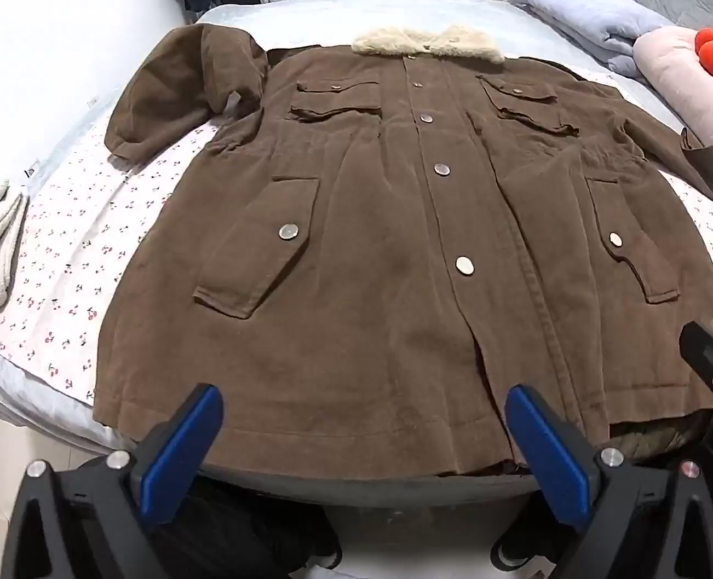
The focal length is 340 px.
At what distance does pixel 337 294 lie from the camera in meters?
0.244

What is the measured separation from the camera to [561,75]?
1.382 feet

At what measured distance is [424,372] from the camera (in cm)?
20.4

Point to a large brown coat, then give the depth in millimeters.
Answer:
(388, 253), 257 millimeters

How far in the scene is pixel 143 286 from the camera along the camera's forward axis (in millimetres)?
259

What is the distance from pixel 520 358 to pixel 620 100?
55.7cm

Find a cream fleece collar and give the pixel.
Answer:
[426,44]

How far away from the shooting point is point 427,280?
239mm

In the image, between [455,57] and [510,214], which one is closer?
[510,214]

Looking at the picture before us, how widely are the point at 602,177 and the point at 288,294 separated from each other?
1.120ft

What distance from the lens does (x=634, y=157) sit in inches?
11.32

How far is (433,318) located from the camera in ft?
0.731

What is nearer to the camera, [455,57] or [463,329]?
[463,329]

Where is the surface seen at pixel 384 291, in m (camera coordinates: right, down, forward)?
(0.020, 0.002, 0.239)

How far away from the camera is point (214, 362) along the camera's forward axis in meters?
0.224

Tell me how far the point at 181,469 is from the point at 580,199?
1.151 feet

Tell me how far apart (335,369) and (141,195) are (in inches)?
14.58

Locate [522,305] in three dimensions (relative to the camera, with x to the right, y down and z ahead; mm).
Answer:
(119, 11, 222)

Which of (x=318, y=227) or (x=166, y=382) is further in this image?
(x=318, y=227)
